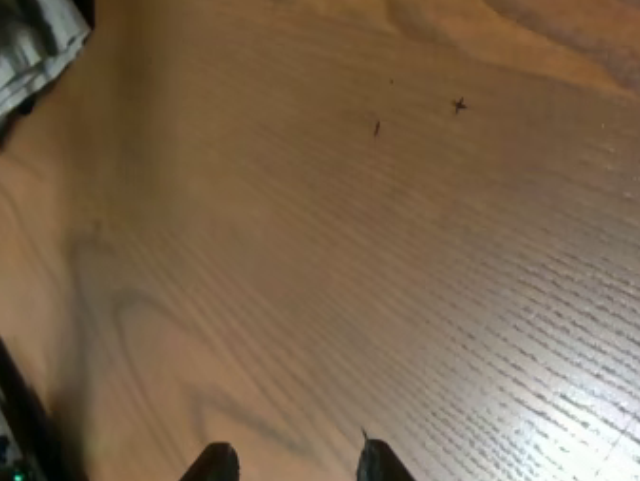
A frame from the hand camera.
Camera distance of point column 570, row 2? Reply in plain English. That's 190 mm.
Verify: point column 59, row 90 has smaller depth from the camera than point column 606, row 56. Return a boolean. false
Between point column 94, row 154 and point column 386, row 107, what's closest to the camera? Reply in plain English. That would be point column 386, row 107.
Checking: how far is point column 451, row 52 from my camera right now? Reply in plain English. Roughly 221 mm.
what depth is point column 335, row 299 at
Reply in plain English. Maybe 264 mm.
